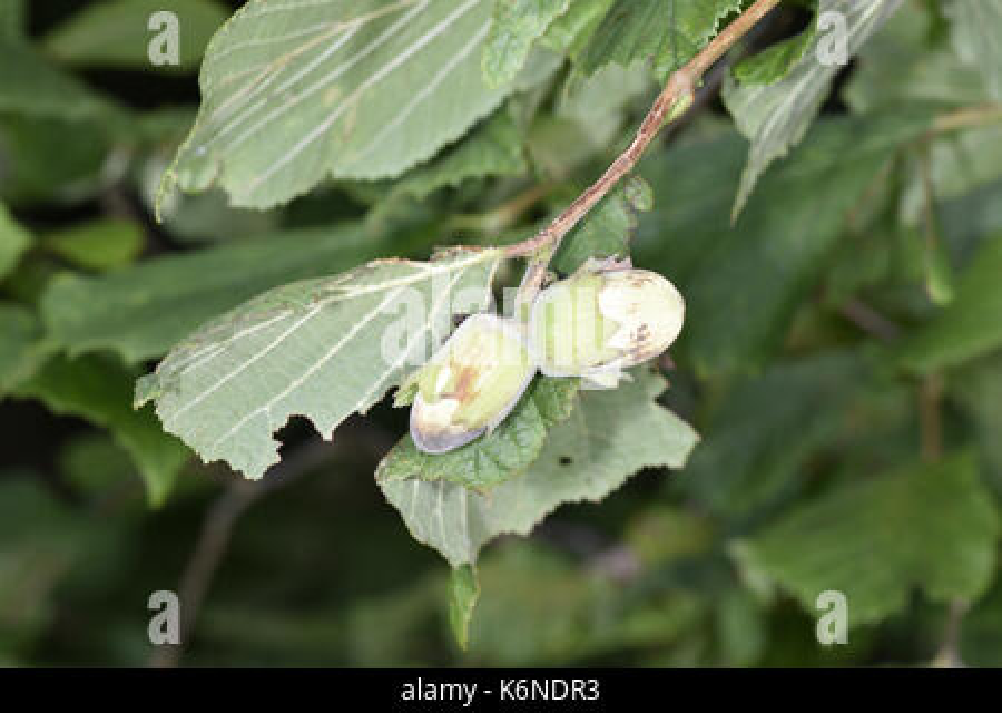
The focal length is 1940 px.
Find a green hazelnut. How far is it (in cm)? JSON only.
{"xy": [604, 321], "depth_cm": 27.4}
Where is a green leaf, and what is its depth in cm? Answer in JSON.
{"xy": [310, 353], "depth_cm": 29.1}
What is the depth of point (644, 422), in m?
0.346
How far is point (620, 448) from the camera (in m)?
0.347
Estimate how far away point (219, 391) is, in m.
0.294
